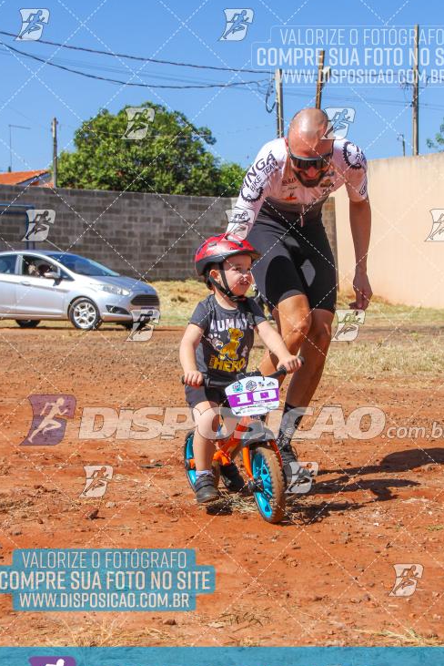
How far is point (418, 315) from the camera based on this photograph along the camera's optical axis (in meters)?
22.8

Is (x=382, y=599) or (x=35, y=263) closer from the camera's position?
(x=382, y=599)

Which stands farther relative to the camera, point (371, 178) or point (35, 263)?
point (371, 178)

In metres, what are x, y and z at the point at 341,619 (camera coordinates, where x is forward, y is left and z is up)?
(3.21, -0.42, -1.01)

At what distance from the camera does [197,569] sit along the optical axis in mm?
3732

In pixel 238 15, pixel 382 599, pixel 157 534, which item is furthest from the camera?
pixel 238 15

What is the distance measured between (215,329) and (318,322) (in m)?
0.86

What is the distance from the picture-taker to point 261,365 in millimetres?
5350

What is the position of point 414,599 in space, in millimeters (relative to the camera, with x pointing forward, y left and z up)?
(3388, -717, -993)

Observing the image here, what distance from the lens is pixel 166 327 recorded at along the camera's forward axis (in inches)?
672

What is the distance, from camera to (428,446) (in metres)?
6.37

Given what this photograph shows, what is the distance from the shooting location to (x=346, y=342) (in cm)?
1416

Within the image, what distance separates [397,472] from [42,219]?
1890 cm

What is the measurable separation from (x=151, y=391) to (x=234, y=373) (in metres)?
3.86

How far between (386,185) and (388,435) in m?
21.7

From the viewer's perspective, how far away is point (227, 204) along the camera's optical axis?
26.5 meters

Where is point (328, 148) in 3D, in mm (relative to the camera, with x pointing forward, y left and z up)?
(5099, -594, 1025)

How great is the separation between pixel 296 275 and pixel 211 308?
78 centimetres

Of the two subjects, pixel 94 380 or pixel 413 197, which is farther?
pixel 413 197

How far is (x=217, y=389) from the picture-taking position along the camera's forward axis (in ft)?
15.9

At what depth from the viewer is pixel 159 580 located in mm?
3617

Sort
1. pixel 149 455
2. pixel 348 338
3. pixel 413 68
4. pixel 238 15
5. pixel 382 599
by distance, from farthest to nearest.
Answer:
pixel 413 68, pixel 348 338, pixel 238 15, pixel 149 455, pixel 382 599

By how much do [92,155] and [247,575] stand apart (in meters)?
44.5
